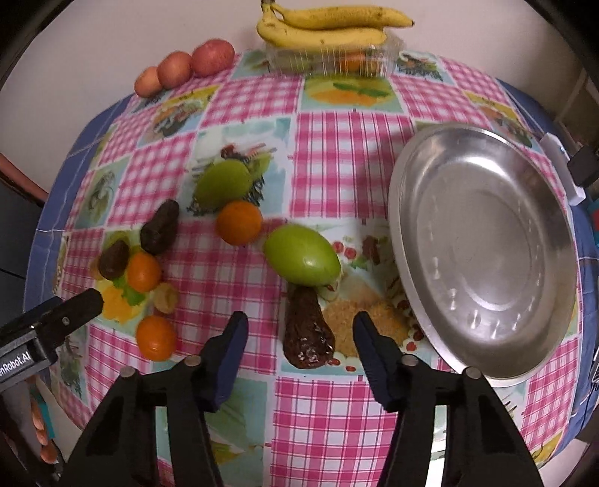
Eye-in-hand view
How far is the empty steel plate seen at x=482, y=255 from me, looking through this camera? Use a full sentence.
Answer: Relative to the camera, the empty steel plate seen at x=482, y=255 sits at a depth of 15.6 centimeters.
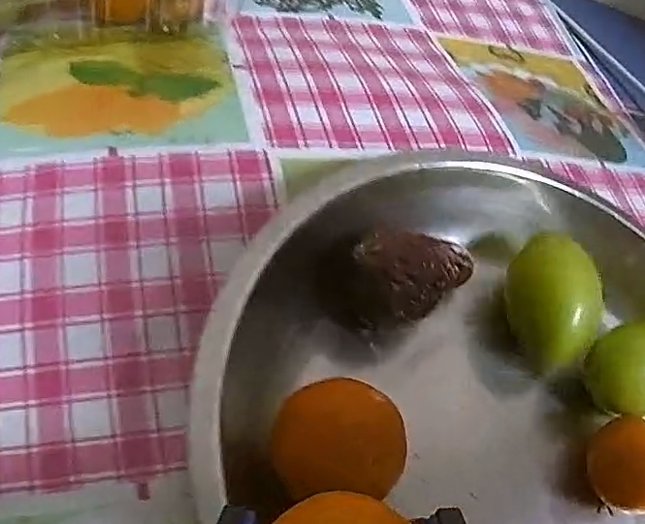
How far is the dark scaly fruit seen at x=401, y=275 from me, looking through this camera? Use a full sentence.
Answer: Relative to the camera, the dark scaly fruit seen at x=401, y=275 sits at a depth of 19.7 centimeters.
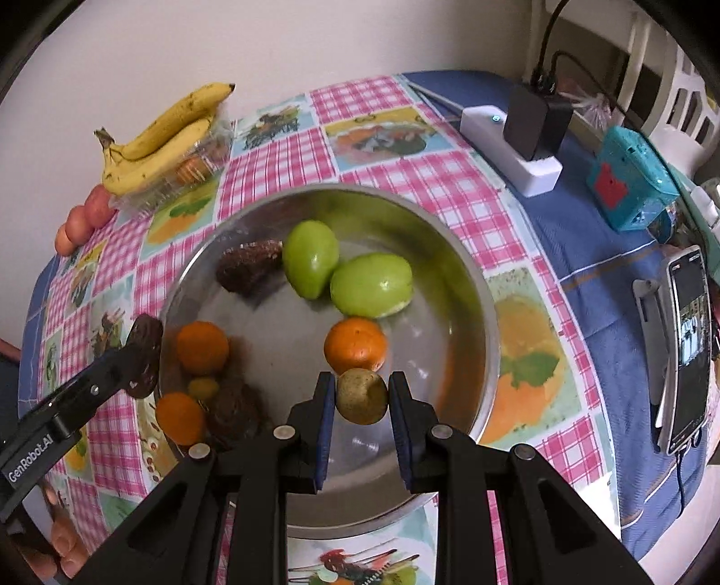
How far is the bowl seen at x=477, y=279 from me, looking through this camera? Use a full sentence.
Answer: Relative to the camera, the bowl seen at x=477, y=279 sits at a depth of 15.1 centimeters.
